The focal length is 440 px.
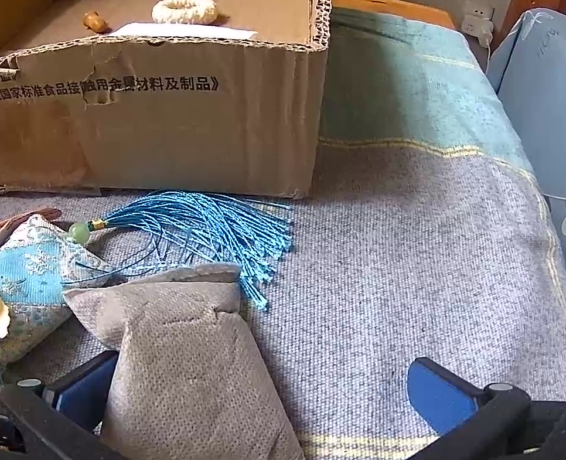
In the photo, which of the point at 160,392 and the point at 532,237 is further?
the point at 532,237

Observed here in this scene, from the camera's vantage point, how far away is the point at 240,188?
19.0 cm

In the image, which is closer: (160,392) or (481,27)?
(160,392)

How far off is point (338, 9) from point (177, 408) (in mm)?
340

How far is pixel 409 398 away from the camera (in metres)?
0.137

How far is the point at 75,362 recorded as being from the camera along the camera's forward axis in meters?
0.147

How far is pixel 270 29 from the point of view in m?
0.285

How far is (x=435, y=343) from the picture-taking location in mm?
158

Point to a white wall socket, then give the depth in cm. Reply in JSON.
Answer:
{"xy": [474, 22], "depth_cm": 105.9}

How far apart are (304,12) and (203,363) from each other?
0.279 metres

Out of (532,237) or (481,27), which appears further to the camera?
(481,27)

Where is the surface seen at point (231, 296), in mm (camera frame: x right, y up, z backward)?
(-19, -25, -160)

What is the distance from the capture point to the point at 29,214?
0.174 m

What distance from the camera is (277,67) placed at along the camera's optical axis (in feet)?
0.464

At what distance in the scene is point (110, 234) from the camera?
185 mm

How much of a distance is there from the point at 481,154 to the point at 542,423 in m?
0.180

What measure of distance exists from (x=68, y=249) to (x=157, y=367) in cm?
7.0

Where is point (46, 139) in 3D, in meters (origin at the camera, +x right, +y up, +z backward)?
(-0.103, 0.041, -0.168)
